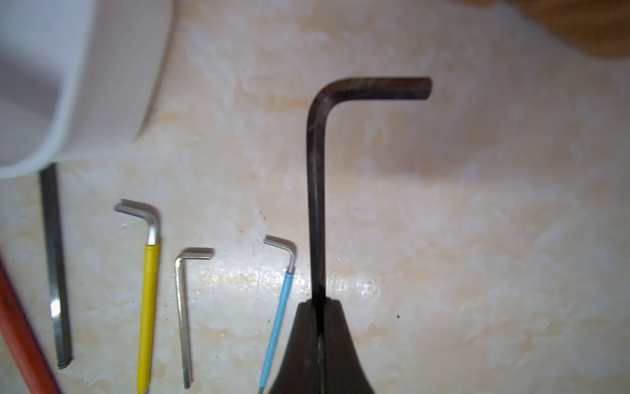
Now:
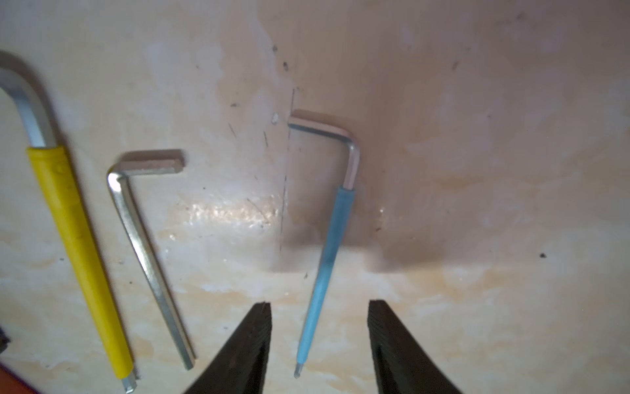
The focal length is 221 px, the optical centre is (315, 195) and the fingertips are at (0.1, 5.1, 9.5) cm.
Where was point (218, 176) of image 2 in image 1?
[229, 261]
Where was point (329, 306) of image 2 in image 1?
[281, 343]
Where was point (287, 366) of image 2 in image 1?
[253, 391]
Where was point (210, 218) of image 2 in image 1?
[221, 283]
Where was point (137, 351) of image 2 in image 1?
[154, 372]
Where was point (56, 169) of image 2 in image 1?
[153, 254]
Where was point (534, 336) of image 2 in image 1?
[411, 375]
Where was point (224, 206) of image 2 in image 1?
[229, 277]
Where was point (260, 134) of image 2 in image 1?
[251, 244]
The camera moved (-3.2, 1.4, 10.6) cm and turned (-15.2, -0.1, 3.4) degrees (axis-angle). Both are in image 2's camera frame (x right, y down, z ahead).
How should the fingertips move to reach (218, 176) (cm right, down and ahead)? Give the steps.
In image 1: (229, 261)
Lens distortion: small, but non-square pixels can throw off triangulation
Estimated depth ≈ 9.3 cm
Right of the camera = (x − centre x) × depth / focal length = (218 − 315) × 9.3 / 221 = -4.1 cm
Down from the camera = (y − centre y) × depth / focal length = (176 − 195) × 9.3 / 221 = -0.8 cm
Offset = (right, down, depth) − fingertips = (-4.1, -0.8, 9.3) − (0.1, 5.1, 9.5) = (-4.2, -5.9, -0.2) cm
Between the fingers? no
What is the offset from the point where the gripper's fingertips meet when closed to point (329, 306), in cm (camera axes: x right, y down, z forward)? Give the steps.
In image 1: (281, 343)
Lens distortion: small, but non-square pixels can throw off triangulation
Estimated depth ≈ 12.2 cm
Right of the camera ≈ 0.8 cm
Down from the camera ≈ 5.7 cm
Offset = (right, down, depth) − fingertips = (0.8, 5.7, 12.2) − (0.1, 5.1, 9.5) = (0.7, 0.6, 2.7) cm
Between the fingers? no
